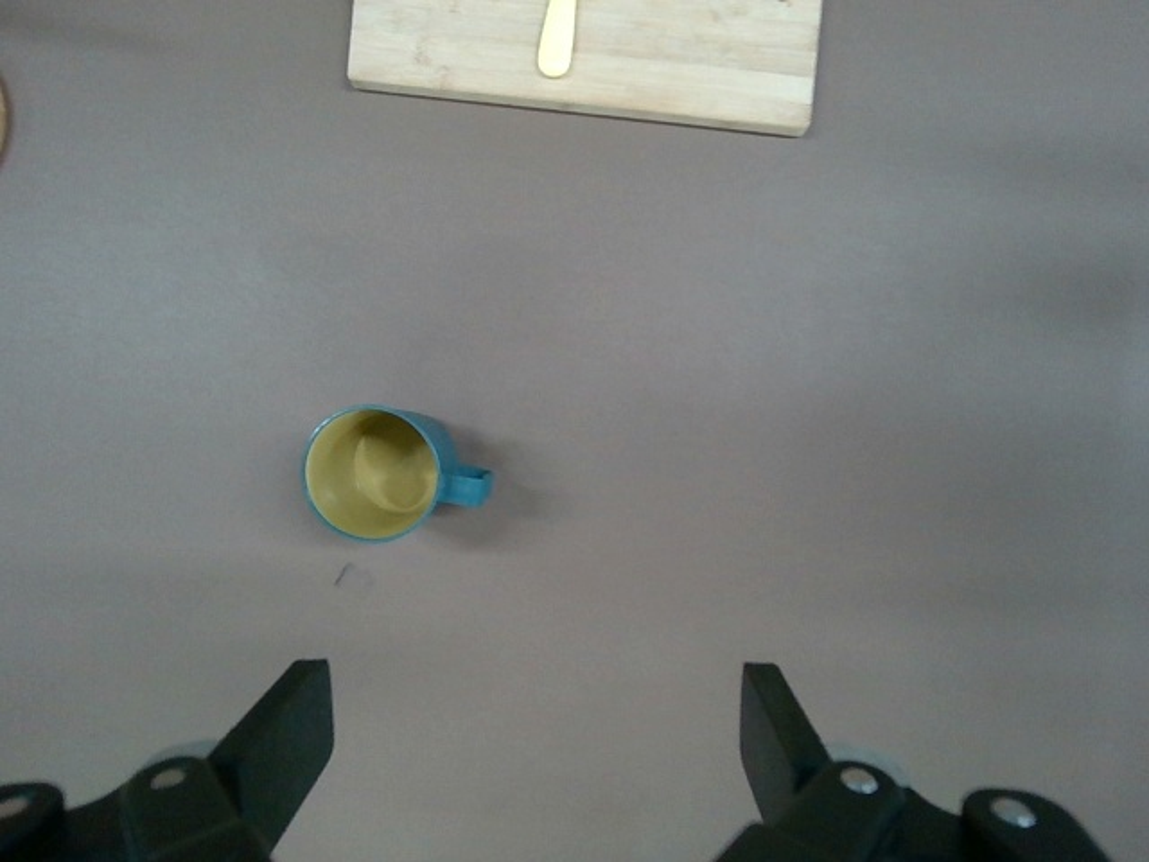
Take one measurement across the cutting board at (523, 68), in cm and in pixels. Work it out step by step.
Actual size ≈ 32.9 cm
Endpoints: (349, 68), (814, 68)
Apparent size = 814 - 349 = 465 px
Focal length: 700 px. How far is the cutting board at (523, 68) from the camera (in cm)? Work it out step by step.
Distance = focal length · actual size / apparent size = 700 · 32.9 / 465 = 49.5 cm
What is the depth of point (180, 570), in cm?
50.5
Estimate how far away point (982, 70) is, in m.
0.514
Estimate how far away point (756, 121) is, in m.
0.494
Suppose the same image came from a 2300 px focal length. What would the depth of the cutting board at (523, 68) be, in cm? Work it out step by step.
Distance = focal length · actual size / apparent size = 2300 · 32.9 / 465 = 162.7 cm
